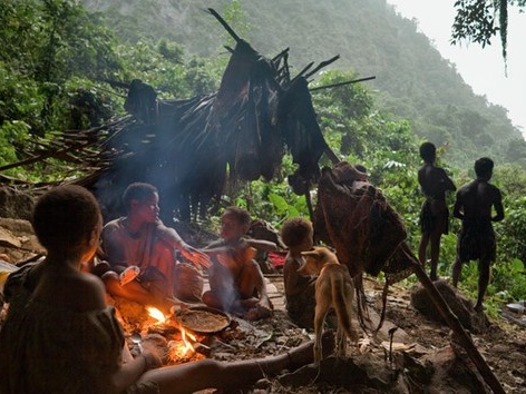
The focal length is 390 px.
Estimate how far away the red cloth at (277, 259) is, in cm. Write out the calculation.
Edge pixels: (267, 259), (286, 259)
Real span ~ 33.1 cm
Span in pixels = 286 - 267 = 19 px
Depth = focal length * real span / span in pixels = 390 * 33.1 / 19 = 679.4 cm
